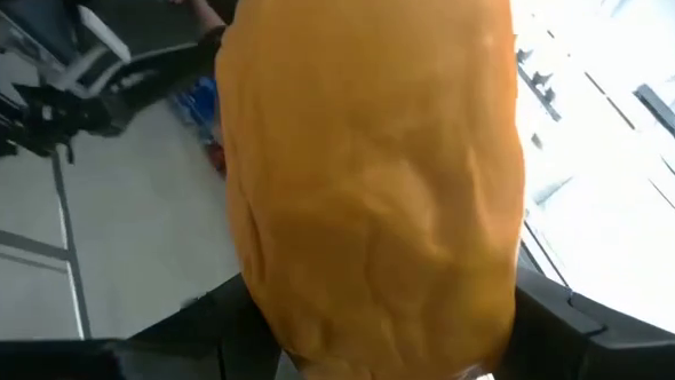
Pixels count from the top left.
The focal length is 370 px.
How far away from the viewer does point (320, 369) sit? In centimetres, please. 7.4
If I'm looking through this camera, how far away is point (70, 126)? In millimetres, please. 641
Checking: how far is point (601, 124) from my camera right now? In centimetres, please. 204.4
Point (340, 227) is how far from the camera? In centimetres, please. 6.2
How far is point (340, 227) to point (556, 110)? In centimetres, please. 268.2
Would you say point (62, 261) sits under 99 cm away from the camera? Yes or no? No
